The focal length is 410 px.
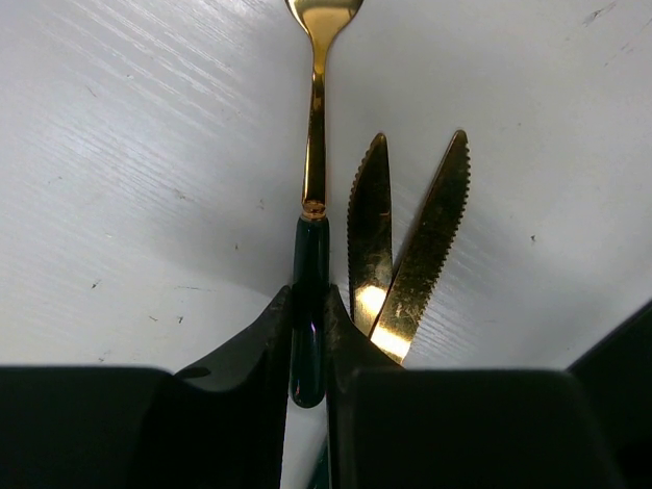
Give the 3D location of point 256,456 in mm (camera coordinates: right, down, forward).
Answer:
(-11, 32, 61)

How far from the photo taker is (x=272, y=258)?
5.60 inches

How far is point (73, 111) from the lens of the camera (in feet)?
0.39

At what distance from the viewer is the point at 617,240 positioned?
0.14 meters

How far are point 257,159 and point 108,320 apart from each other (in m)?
0.09

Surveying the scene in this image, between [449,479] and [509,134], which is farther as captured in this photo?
[509,134]

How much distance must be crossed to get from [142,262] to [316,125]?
0.08 metres

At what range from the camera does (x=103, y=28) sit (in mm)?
109

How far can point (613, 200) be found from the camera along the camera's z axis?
0.14 m

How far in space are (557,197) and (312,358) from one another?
104 millimetres

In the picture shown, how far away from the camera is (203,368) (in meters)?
0.08

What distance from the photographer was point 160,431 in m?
0.03

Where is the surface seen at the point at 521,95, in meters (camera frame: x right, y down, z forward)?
(0.058, -0.044, 0.121)

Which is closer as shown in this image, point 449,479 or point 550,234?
point 449,479

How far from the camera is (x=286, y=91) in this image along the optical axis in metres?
0.12

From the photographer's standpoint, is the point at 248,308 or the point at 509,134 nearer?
the point at 509,134

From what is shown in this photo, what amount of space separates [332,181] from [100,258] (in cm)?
8.4

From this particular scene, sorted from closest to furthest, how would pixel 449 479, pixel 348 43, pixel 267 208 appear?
pixel 449 479 < pixel 348 43 < pixel 267 208

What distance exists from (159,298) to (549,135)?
142 millimetres

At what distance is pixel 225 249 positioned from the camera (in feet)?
0.46

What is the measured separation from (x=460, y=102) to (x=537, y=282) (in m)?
0.07

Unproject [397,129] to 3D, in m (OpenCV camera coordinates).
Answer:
(0.022, -0.035, 0.124)

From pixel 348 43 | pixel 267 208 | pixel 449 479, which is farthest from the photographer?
pixel 267 208
